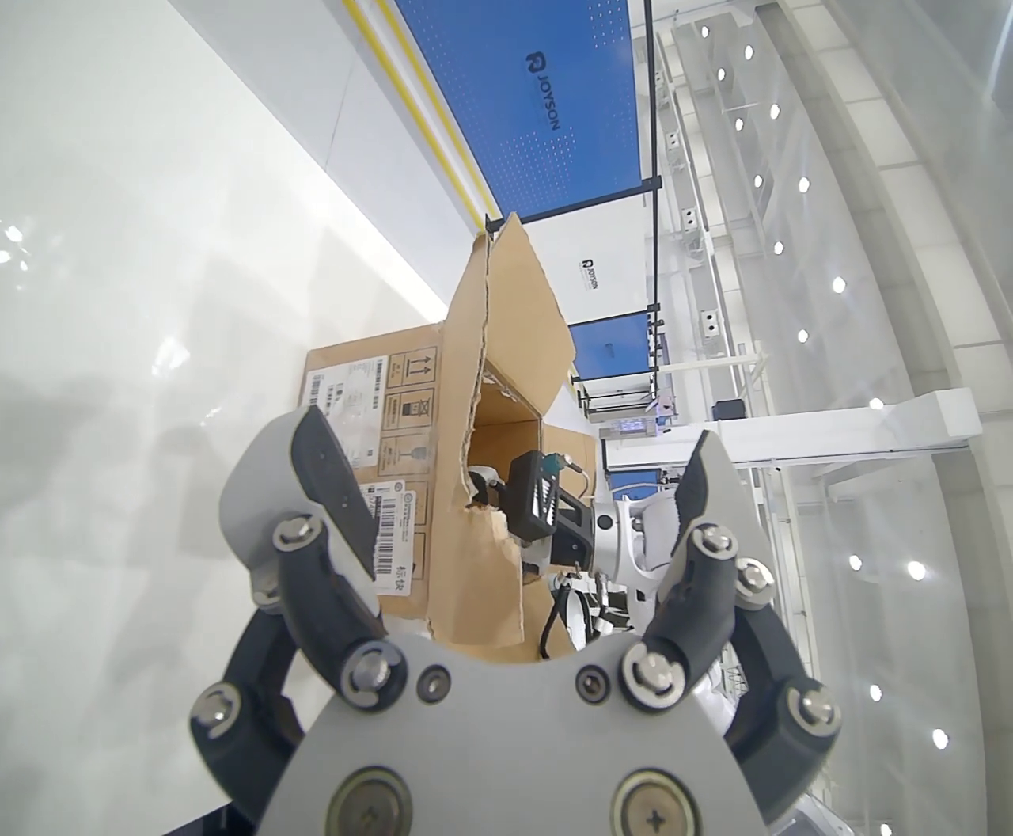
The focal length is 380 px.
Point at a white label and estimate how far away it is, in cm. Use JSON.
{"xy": [388, 500], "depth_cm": 28.9}
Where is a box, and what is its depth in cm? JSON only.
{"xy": [416, 404], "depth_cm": 30.0}
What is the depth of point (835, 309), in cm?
675.1
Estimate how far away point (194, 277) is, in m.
0.282
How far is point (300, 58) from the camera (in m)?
1.149
